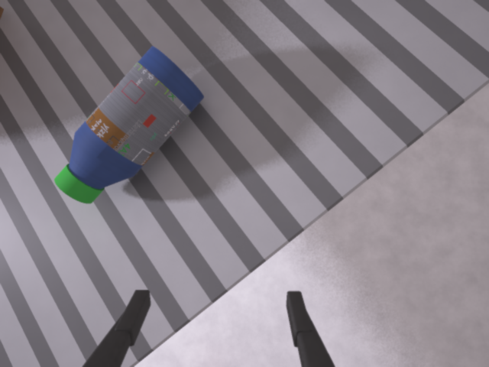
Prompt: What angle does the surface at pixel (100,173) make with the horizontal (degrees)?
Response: 57°

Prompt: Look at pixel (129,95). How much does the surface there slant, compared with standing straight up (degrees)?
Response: 86°

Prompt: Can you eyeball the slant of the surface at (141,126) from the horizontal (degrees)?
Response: 48°

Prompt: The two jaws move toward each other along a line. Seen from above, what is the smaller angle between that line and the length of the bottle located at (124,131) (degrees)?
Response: 48°

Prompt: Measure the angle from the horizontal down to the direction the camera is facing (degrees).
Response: 76°

